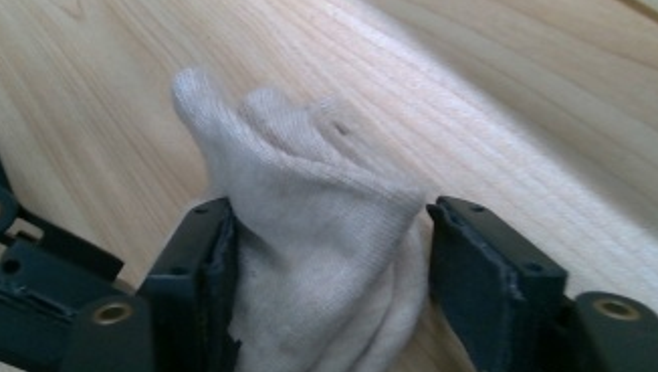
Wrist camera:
Estimate how far from the lens the surface at column 289, row 189 is.
Answer:
84 millimeters
Distance from camera to the surface at column 297, row 47: does it exceed 70 millimeters?
Answer:
yes
ok so the surface at column 263, row 79 and the surface at column 447, row 223, which one is further away from the camera in this shot
Answer:
the surface at column 263, row 79
From the camera's point of view, is the surface at column 285, row 352 or the surface at column 420, row 55 farther away?
Answer:
the surface at column 420, row 55
How distant is the surface at column 263, row 79 from the surface at column 35, row 142?
Answer:
90 millimeters
